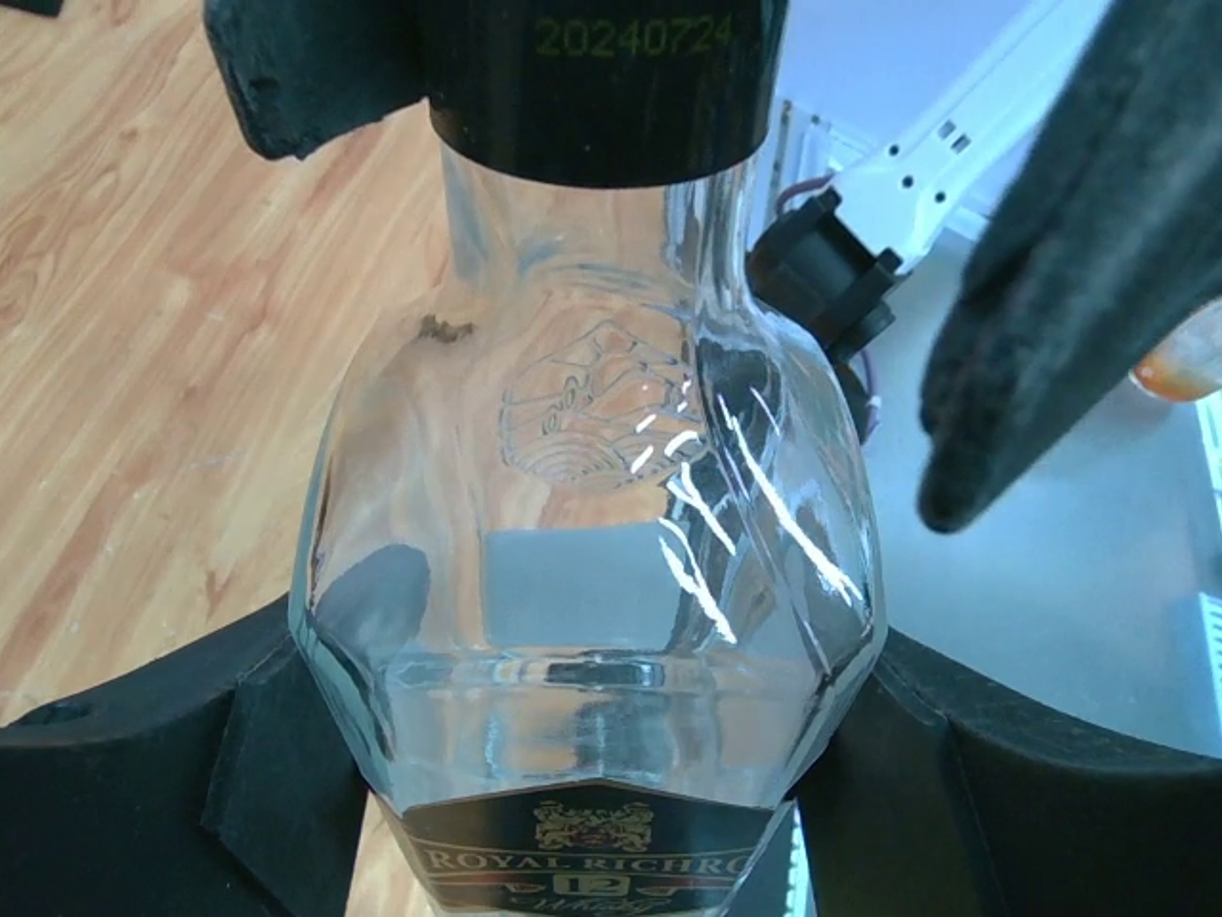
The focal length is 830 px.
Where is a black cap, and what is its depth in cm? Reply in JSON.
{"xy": [596, 94], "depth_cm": 7.3}
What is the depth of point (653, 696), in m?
0.088
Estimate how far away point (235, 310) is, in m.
0.470
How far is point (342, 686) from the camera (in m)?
0.094
